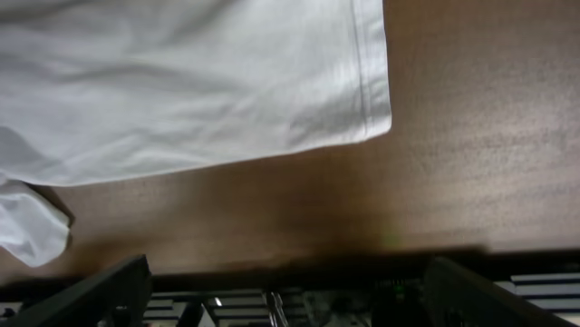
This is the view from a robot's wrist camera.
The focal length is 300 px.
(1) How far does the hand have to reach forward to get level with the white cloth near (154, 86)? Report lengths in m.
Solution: 0.191 m.
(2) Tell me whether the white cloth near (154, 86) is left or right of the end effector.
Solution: Left.
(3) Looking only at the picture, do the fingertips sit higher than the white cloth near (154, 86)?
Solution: No.
